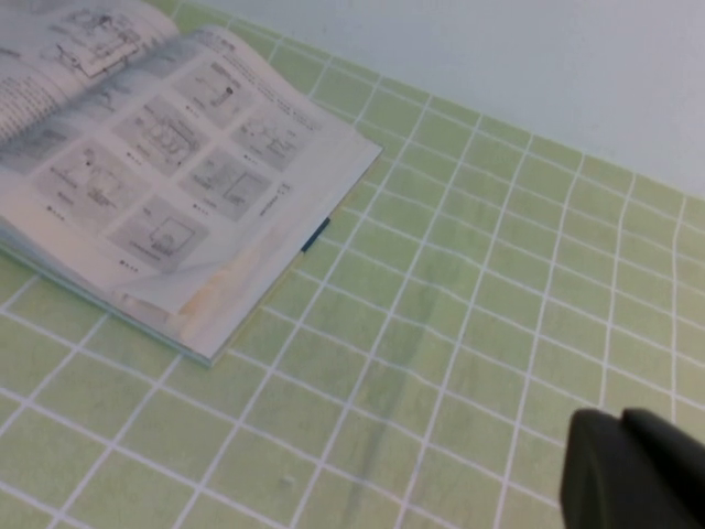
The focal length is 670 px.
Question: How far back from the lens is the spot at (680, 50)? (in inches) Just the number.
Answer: 20.9

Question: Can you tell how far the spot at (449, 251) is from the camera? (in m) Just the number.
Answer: 0.489

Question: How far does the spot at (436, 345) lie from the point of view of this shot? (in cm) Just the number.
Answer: 42.6

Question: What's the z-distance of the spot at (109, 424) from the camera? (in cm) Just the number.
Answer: 33.8

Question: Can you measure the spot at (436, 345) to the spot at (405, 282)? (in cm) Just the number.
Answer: 5.3

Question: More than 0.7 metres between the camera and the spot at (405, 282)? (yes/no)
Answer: no

